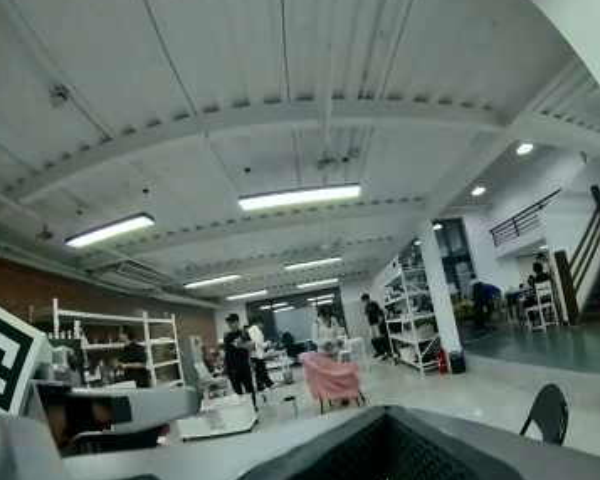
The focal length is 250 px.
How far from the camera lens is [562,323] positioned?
2.602 metres

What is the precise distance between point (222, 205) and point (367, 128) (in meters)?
2.052

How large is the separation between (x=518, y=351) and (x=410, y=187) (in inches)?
110.28

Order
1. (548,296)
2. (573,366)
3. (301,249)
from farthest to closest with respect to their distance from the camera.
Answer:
(301,249)
(548,296)
(573,366)

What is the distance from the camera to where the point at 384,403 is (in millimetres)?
2773

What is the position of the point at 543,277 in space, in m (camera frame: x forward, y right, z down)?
(3.004, 4.098, 0.522)

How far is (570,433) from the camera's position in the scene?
2.475 ft

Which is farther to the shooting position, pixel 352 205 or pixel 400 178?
pixel 352 205

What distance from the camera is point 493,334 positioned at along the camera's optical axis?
12.188 ft

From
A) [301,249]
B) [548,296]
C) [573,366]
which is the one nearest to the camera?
[573,366]

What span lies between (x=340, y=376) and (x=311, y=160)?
253.2cm

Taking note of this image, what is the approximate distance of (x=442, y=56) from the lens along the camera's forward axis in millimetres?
1513

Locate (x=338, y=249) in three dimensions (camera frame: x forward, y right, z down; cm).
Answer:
(553.7, 82.1, 19.2)

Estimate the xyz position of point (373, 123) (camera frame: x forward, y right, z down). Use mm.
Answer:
(1977, 548, -971)

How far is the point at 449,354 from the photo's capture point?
3237mm

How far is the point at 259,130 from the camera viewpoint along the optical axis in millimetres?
1995

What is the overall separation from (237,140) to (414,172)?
212.6 cm

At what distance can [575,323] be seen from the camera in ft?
7.530

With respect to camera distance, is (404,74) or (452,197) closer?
(404,74)

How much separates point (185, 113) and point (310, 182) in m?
1.578

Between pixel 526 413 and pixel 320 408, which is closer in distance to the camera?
pixel 526 413

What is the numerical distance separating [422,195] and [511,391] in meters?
3.098

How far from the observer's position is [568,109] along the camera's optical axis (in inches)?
64.01
